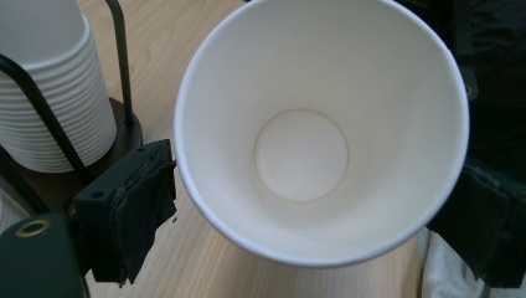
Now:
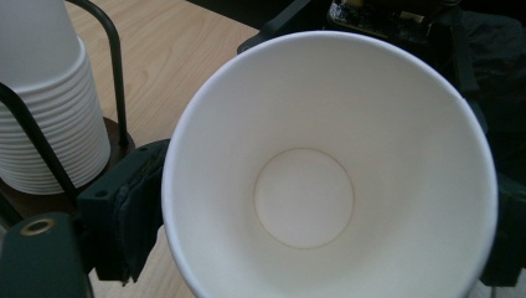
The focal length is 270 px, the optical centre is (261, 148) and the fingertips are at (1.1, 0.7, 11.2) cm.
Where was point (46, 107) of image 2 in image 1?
[54, 84]
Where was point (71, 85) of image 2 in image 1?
[77, 62]
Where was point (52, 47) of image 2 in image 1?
[58, 23]
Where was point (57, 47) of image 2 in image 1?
[63, 23]
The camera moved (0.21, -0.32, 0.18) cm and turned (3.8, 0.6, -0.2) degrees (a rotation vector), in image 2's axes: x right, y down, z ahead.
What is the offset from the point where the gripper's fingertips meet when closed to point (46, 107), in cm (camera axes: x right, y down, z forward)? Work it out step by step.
Same point in image 1: (54, 84)
Lens distortion: small
Without the rotation = (54, 84) rotated by (-3.8, -0.6, 0.2) degrees = (53, 101)
Parallax in x = 53 - 46 = 7 px, too small to triangulate
Depth ≈ 14.9 cm
Right of the camera = (x - centre x) × depth / focal length = (46 - 261) × 14.9 / 270 = -11.9 cm
Down from the camera = (y - centre y) × depth / focal length = (107 - 148) × 14.9 / 270 = -2.3 cm
From the fingertips = (right, down, depth) - fingertips = (-11.9, -2.3, 14.9) - (1.1, 0.7, 11.2) = (-13.0, -3.0, 3.7) cm
Between the fingers? no
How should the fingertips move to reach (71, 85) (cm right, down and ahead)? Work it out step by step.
Same point in image 1: (77, 62)
Lens distortion: small
Without the rotation = (77, 62) rotated by (-3.8, -0.6, 0.2) degrees = (77, 80)
Parallax in x = 77 - 71 = 6 px, too small to triangulate
Depth ≈ 15.6 cm
Right of the camera ≈ -11.2 cm
Down from the camera ≈ -3.7 cm
From the fingertips = (right, down, depth) - fingertips = (-11.2, -3.7, 15.6) - (1.1, 0.7, 11.2) = (-12.3, -4.4, 4.4) cm
Between the fingers? no
